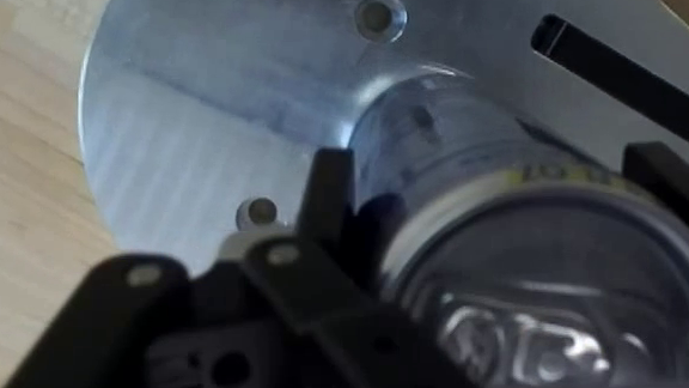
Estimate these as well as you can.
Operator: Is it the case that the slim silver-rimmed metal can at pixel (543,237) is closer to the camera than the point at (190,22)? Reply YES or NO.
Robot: YES
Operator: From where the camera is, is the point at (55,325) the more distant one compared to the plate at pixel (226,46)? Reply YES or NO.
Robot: NO
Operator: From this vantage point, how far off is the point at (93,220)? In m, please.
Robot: 0.289 m
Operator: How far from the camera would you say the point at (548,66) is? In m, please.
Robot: 0.265 m
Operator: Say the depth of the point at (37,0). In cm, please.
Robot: 27.2 cm
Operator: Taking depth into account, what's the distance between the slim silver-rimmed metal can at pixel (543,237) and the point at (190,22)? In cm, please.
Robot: 15.9 cm
